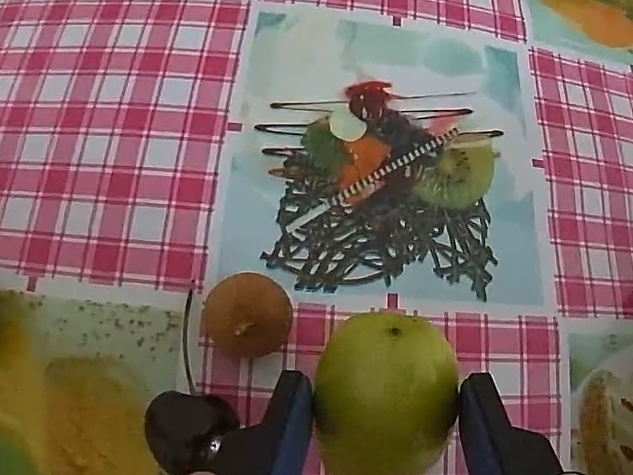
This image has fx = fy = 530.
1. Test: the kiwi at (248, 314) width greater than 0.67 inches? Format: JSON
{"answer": true}
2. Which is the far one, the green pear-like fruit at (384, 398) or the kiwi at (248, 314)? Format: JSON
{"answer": "kiwi"}
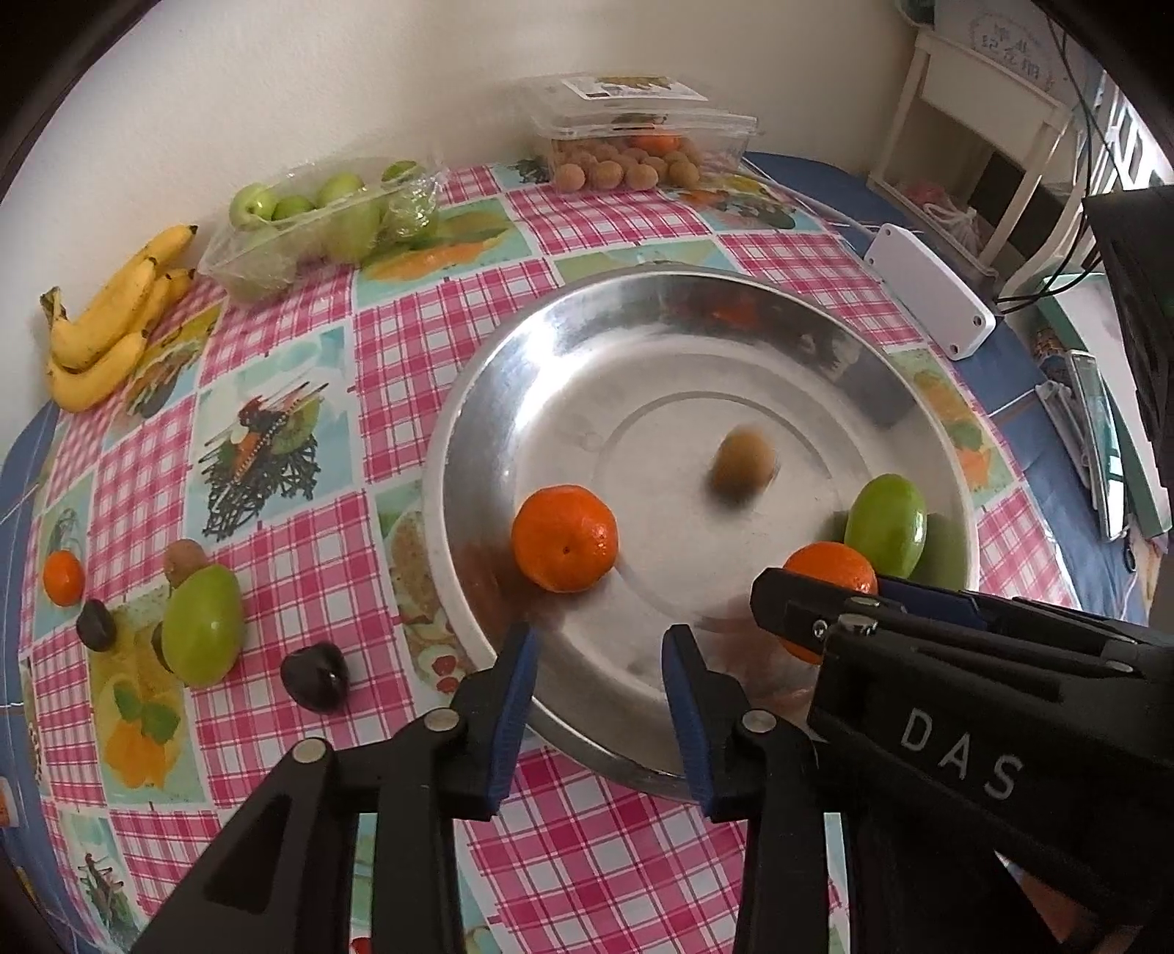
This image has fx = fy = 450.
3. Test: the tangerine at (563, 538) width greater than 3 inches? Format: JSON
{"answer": false}
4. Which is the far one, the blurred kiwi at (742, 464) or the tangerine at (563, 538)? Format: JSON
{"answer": "blurred kiwi"}
